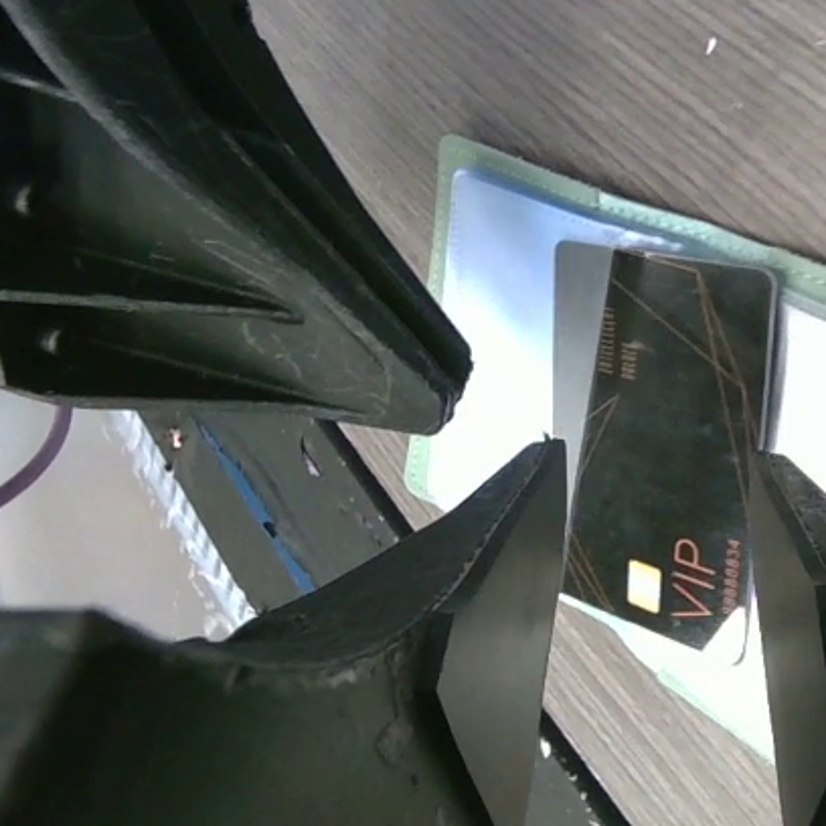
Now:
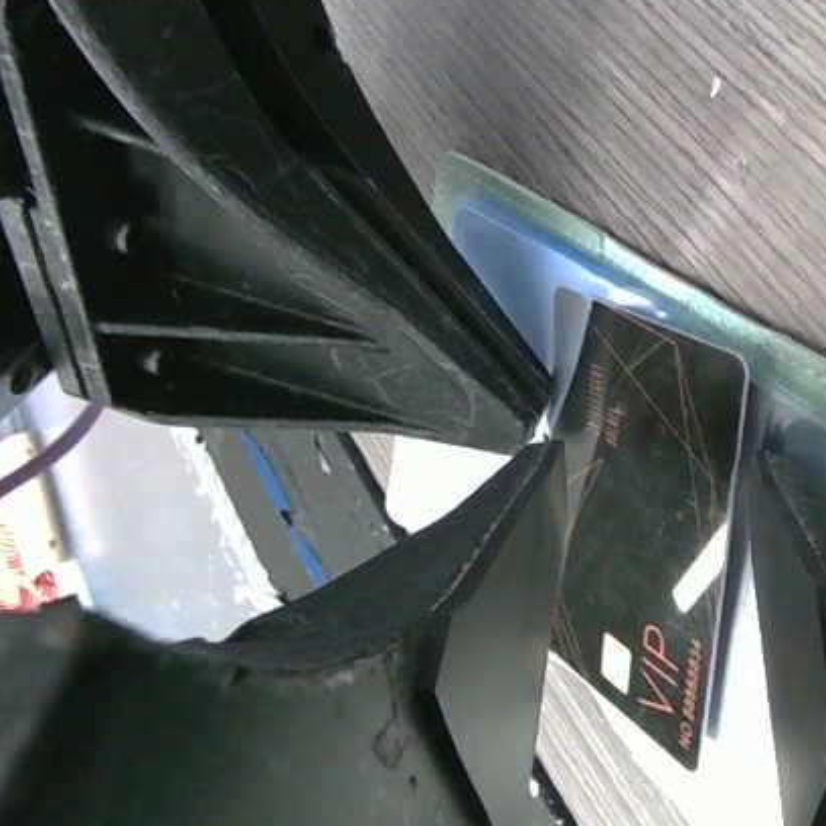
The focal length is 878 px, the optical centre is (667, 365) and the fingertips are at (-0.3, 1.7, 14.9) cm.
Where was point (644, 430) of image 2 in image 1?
[665, 358]
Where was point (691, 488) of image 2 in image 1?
[720, 400]
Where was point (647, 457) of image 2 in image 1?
[669, 382]
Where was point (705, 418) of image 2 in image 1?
[733, 333]
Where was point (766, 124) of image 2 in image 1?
[758, 71]
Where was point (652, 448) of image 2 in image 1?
[675, 373]
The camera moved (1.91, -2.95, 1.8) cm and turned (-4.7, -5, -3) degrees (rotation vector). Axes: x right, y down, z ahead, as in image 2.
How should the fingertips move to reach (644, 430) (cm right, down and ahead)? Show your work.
Match in image 1: (665, 358)
Lens distortion: small
With the camera's turn undone = (665, 358) rotated by (4.7, 5, 3) degrees = (744, 288)
Shift in y = 288 - 430 = -142 px
Pixels from centre = 288 - 365 = -77 px
Depth = (focal length * move down - pixels from centre * move ahead) / shift = (878 * (-2.95) - (-77) * 1.8) / (-142) = (-2590.1 - (-138.6)) / (-142) = -2451.5 / (-142) = 17.3 cm
Right of the camera = (x - centre x) * depth / focal length = (644 - 667) * 17.3 / 878 = -0.5 cm
Down from the camera = (y - centre y) * depth / focal length = (430 - 365) * 17.3 / 878 = 1.3 cm
From the fingertips = (right, down, depth) - fingertips = (-0.5, 1.3, 17.3) - (-0.3, 1.7, 14.9) = (-0.2, -0.4, 2.4) cm
Would the fingertips close on that exact spot? no
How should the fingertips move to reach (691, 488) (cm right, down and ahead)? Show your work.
Match in image 1: (720, 400)
Lens distortion: small
With the camera's turn undone = (720, 400) rotated by (4.7, 5, 3) degrees = (797, 333)
Shift in y = 333 - 488 = -155 px
Pixels from centre = 333 - 365 = -32 px
Depth = (focal length * move down - pixels from centre * move ahead) / shift = (878 * (-2.95) - (-32) * 1.8) / (-155) = (-2590.1 - (-57.6)) / (-155) = -2532.5 / (-155) = 16.3 cm
Right of the camera = (x - centre x) * depth / focal length = (691 - 667) * 16.3 / 878 = 0.4 cm
Down from the camera = (y - centre y) * depth / focal length = (488 - 365) * 16.3 / 878 = 2.3 cm
From the fingertips = (right, down, depth) - fingertips = (0.4, 2.3, 16.3) - (-0.3, 1.7, 14.9) = (0.7, 0.6, 1.4) cm
Would the fingertips close on that exact spot? maybe
